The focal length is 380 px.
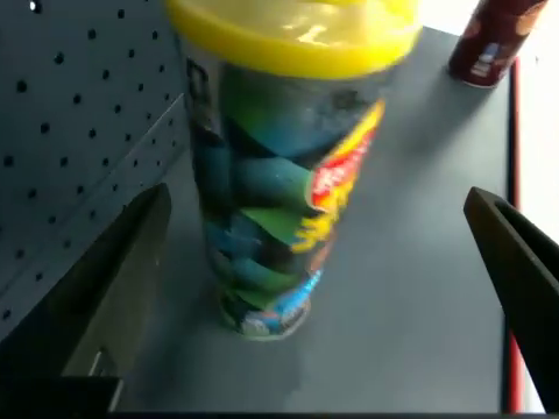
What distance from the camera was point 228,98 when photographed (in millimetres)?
109

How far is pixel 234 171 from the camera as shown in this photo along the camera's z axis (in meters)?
0.13

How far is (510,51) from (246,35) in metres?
0.42

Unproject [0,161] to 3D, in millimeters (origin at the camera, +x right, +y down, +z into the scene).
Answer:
(-139, -24, 195)

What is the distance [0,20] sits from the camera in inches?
6.88

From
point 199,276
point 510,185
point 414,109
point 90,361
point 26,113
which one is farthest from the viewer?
point 414,109

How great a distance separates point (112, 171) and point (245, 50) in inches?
8.24

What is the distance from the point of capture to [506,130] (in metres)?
0.40

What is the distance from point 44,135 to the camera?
0.21 metres

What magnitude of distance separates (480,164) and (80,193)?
0.34 metres

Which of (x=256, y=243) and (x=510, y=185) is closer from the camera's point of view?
(x=256, y=243)

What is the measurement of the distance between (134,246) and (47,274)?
18.8 cm

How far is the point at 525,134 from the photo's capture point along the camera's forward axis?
1.311ft

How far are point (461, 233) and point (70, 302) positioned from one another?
299 millimetres

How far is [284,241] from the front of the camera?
6.20 inches

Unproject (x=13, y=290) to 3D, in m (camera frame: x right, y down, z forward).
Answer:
(-0.153, 0.047, 0.224)

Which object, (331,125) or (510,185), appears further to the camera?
(510,185)

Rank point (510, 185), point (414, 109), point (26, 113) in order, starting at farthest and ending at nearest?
1. point (414, 109)
2. point (510, 185)
3. point (26, 113)

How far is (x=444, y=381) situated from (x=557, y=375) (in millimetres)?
179

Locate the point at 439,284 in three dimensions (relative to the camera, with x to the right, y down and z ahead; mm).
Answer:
(120, 56, 280)

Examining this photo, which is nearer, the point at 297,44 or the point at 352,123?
the point at 297,44

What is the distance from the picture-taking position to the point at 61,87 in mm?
215

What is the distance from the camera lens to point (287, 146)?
0.12 metres
